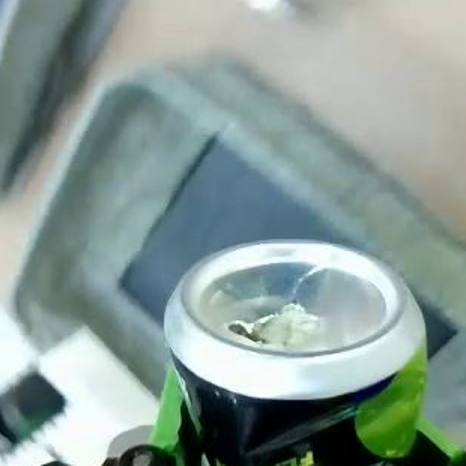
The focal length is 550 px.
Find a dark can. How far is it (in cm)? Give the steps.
Pixel: (295, 337)
Endpoints: (189, 409), (422, 397)
Size in pixels = √((422 − 189)² + (409 − 397)²) = 233 px
Real size ≈ 4.8 cm
Distance = focal length × real size / size in pixels = 550 × 4.8 / 233 = 11.3 cm
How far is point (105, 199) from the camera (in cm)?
35.8
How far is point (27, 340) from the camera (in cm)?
34.9
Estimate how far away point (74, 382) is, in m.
0.35
